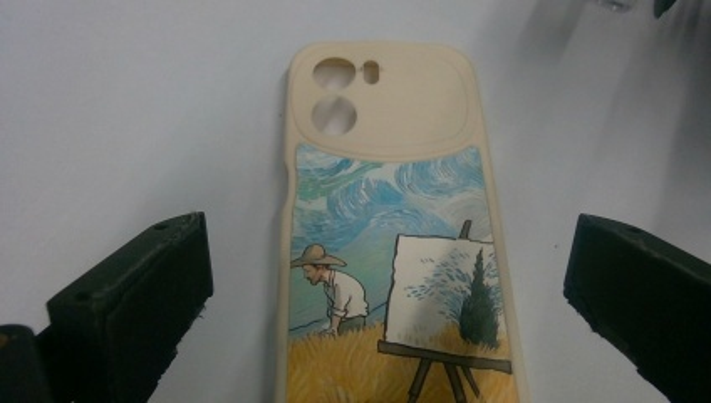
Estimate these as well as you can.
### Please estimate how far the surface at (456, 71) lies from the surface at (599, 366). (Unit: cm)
12.8

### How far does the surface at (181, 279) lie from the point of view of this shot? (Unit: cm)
7.7

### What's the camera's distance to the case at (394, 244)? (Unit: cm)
12.9

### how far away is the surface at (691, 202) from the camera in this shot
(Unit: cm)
15.5

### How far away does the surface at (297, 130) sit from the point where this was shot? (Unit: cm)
14.5

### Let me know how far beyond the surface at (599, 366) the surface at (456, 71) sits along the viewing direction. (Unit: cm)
2.9

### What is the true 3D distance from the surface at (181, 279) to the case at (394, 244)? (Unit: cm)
7.3

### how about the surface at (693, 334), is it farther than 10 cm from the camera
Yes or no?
no

